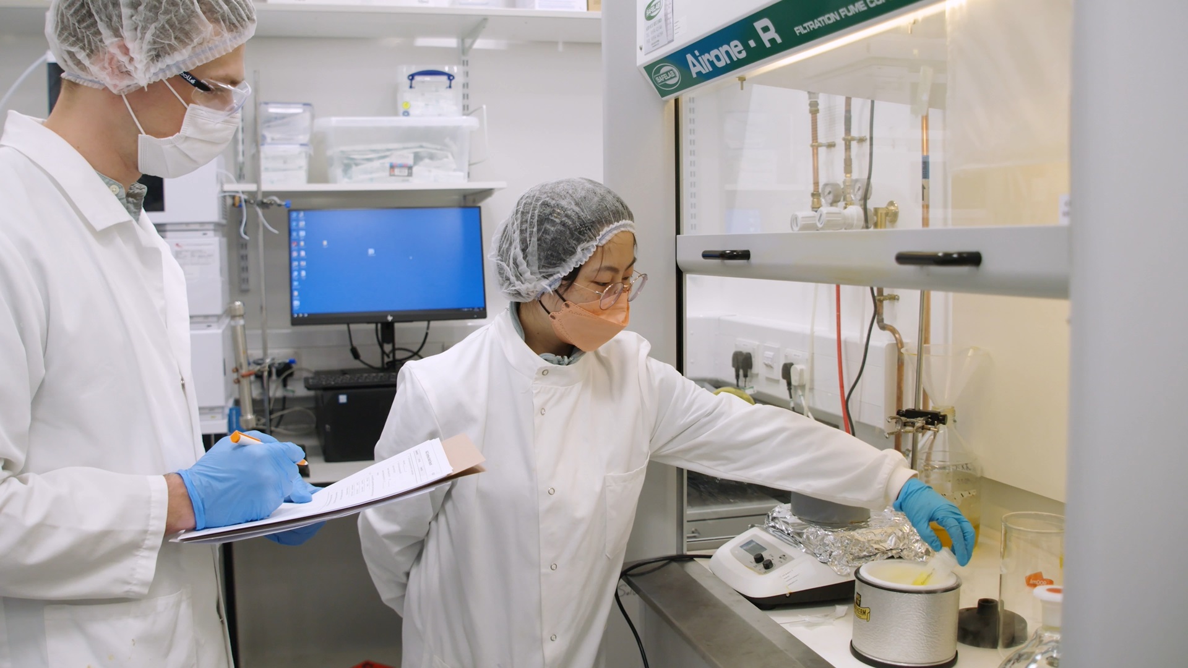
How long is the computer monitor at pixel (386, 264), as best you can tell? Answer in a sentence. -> In real life, the computer monitor at pixel (386, 264) is about 0.49 meters long.
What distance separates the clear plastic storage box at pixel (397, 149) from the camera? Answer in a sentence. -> Measured from the camera, the clear plastic storage box at pixel (397, 149) is 2.66 meters away.
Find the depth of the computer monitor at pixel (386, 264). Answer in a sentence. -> As far as I can tell, the computer monitor at pixel (386, 264) is 2.67 meters from the camera.
